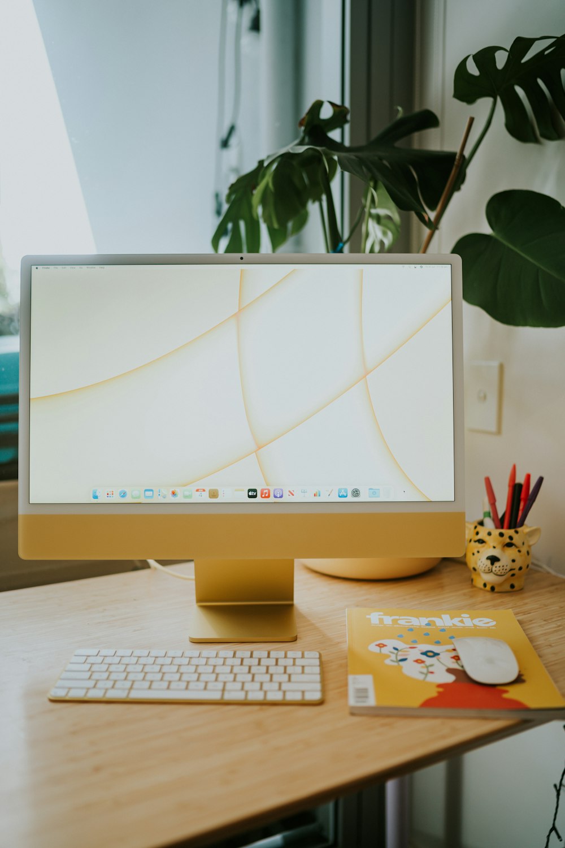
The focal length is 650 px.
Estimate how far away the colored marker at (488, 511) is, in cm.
103.8
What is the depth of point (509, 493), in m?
1.02
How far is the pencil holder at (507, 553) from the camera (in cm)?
97.4
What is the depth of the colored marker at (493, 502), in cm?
103.7
